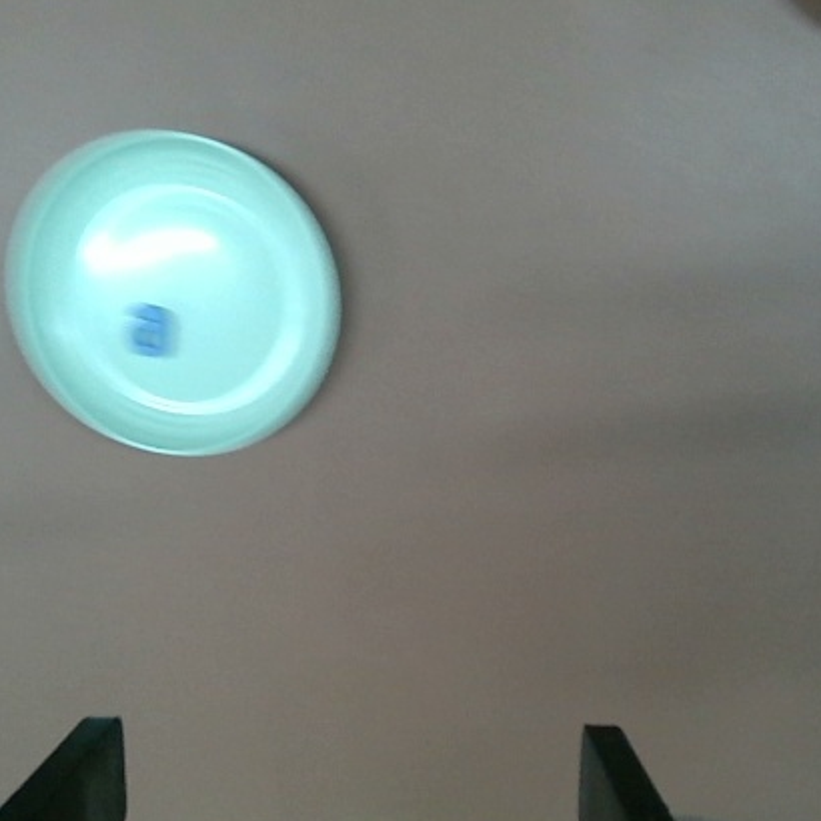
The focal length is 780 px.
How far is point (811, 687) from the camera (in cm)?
60.7
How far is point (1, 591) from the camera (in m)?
0.57
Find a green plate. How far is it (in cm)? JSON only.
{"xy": [171, 281], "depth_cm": 50.3}
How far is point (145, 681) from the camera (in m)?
0.60
